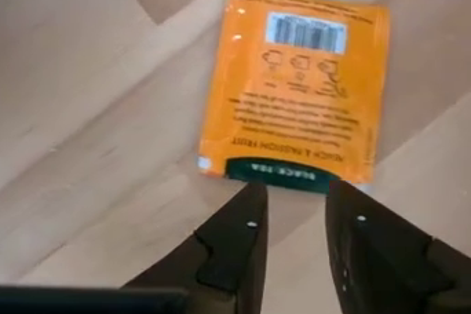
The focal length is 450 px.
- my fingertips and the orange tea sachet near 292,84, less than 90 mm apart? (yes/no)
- yes
